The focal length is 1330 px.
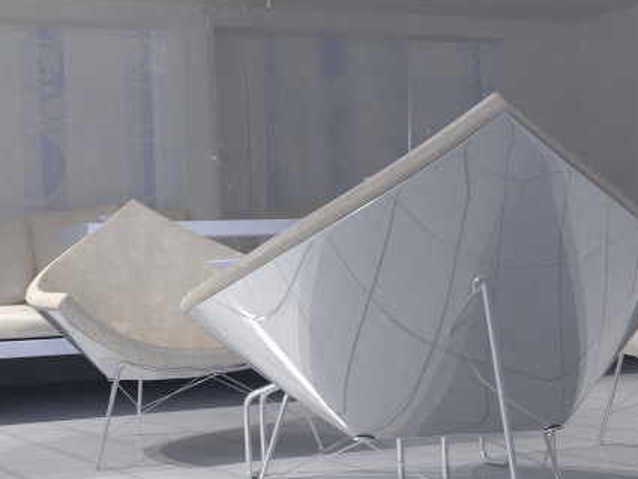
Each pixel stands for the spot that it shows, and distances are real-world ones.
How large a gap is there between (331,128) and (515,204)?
3951 millimetres

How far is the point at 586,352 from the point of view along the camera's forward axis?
231 cm

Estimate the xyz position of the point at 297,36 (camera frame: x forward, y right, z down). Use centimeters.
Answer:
(629, -10, -96)

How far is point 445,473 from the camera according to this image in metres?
2.84

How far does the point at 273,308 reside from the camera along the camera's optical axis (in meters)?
2.21

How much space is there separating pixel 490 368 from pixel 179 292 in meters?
2.01

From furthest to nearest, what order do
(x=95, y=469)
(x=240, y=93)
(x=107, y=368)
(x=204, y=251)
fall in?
(x=240, y=93) → (x=204, y=251) → (x=107, y=368) → (x=95, y=469)

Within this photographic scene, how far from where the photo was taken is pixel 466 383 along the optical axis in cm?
225

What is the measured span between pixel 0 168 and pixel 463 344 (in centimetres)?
507

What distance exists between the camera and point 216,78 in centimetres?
708

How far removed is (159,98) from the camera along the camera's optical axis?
24.0 feet

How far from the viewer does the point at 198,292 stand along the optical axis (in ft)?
7.60

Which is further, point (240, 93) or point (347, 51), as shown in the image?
point (240, 93)

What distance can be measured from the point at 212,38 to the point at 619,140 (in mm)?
2636

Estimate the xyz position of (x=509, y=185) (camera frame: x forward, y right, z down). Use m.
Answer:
(2.09, 0.29, -0.08)

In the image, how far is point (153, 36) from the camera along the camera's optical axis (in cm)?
733

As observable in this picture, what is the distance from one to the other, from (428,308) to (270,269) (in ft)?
0.85

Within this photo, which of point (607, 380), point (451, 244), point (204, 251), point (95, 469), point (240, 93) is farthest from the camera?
point (240, 93)

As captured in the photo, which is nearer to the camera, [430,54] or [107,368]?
[107,368]

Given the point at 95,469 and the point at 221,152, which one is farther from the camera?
the point at 221,152

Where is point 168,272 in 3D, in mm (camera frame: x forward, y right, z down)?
(4156, -471, 104)

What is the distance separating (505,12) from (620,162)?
1.14 metres

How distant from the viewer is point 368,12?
18.7 feet
